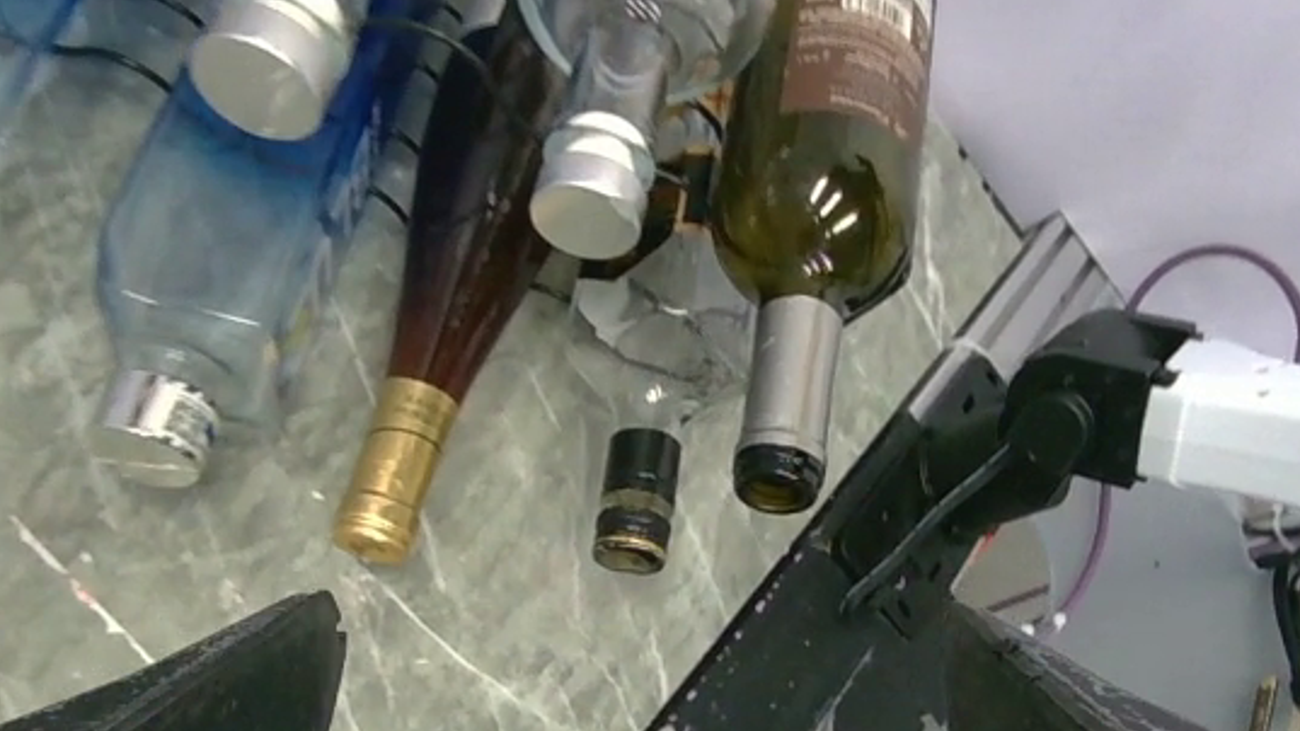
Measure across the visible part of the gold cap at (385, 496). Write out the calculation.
Actual size ≈ 6.7 cm
Opposite edges: (364, 560), (424, 383)
Apparent size = sqrt((424 - 364)^2 + (560 - 383)^2) = 187 px
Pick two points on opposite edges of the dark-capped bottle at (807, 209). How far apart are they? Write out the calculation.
Actual size ≈ 7.2 cm
Opposite edges: (715, 202), (915, 218)
Apparent size = sqrt((915 - 715)^2 + (218 - 202)^2) = 201 px
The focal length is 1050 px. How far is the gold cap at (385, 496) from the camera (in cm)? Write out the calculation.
Depth = focal length * actual size / apparent size = 1050 * 6.7 / 187 = 37.6 cm
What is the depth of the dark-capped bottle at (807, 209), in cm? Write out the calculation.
Depth = focal length * actual size / apparent size = 1050 * 7.2 / 201 = 37.6 cm
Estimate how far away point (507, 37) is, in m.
0.43
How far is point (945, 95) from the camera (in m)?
0.76
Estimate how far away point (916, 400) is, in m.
0.62
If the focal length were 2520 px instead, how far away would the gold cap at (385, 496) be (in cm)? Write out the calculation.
Depth = focal length * actual size / apparent size = 2520 * 6.7 / 187 = 90.3 cm
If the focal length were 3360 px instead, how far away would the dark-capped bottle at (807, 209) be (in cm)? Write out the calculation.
Depth = focal length * actual size / apparent size = 3360 * 7.2 / 201 = 120.4 cm
